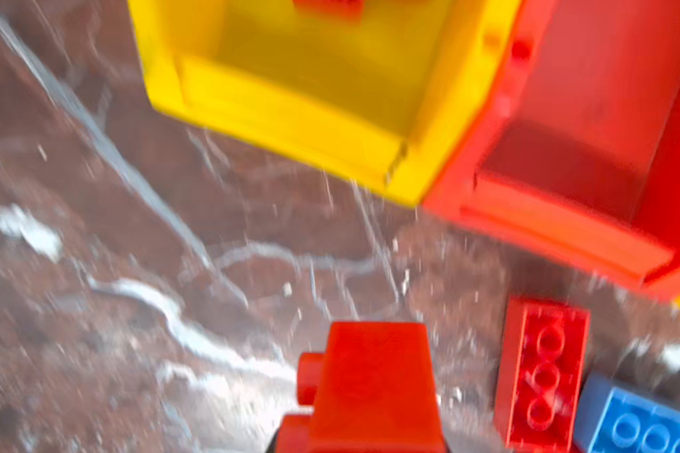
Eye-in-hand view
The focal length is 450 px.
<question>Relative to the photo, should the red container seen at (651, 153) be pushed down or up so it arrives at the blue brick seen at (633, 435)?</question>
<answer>Down</answer>
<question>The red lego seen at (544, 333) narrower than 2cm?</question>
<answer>No</answer>
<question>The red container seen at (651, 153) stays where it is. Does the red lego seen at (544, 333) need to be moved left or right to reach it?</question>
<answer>Right</answer>
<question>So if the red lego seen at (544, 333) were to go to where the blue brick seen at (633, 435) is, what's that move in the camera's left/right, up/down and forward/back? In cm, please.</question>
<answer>Right: 4.3cm; down: 4.6cm; forward: 0.0cm</answer>
